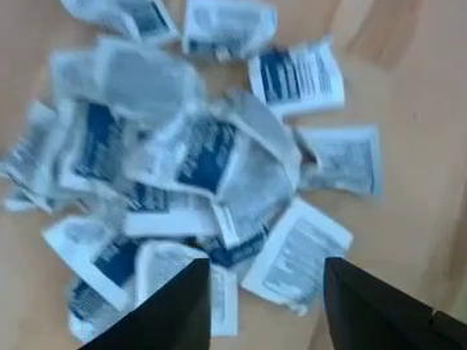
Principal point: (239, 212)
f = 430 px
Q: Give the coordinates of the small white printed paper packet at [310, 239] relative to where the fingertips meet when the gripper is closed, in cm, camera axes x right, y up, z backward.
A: (2.6, 0.5, -10.2)
